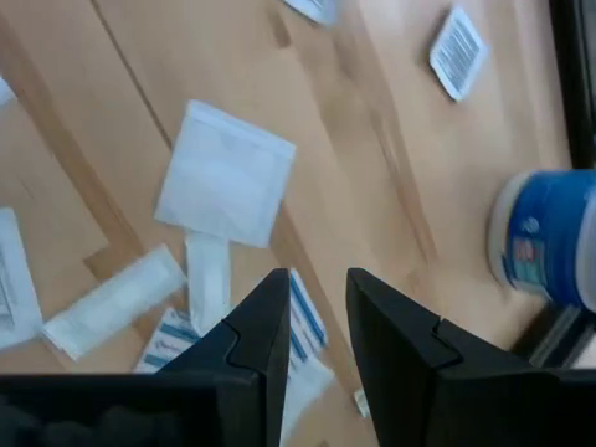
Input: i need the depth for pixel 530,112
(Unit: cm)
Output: 35.4
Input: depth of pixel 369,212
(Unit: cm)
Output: 26.1
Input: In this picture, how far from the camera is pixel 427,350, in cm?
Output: 6.6
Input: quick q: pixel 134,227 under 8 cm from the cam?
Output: No.
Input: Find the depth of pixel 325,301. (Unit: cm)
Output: 24.8
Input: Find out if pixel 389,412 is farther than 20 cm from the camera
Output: No.
